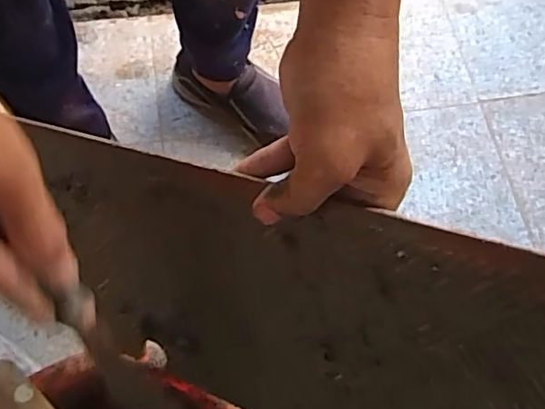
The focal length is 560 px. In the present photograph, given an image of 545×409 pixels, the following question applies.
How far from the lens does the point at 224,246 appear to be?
36.9cm

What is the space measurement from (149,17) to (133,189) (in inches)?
24.37

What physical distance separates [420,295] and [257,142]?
1.813 ft

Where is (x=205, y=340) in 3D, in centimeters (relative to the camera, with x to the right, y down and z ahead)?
(-4.7, 9.7, 39.9)

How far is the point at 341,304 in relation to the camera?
0.326 meters

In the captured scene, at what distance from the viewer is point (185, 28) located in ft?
2.395

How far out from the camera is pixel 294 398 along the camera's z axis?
14.39 inches

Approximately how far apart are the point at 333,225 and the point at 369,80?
8.6cm

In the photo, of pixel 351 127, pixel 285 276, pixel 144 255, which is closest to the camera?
pixel 351 127

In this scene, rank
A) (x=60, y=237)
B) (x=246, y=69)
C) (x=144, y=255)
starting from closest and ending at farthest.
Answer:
(x=60, y=237), (x=144, y=255), (x=246, y=69)

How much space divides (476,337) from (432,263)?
4.5 centimetres

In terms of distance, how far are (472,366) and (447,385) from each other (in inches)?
0.84

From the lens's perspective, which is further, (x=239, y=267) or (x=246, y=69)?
(x=246, y=69)

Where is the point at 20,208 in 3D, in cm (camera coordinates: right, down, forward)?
(-12.3, 0.2, 28.0)

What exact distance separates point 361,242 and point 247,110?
513mm

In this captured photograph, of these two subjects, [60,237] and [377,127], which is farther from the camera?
[60,237]

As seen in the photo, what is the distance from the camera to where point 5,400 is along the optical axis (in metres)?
0.462

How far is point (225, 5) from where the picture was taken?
2.254ft

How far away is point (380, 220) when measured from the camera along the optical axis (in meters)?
0.297

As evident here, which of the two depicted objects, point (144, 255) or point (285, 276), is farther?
point (144, 255)

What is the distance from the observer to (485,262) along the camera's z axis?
273mm

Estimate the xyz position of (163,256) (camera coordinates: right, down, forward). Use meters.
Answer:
(-0.078, 0.038, 0.410)

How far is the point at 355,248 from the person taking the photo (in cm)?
31.0
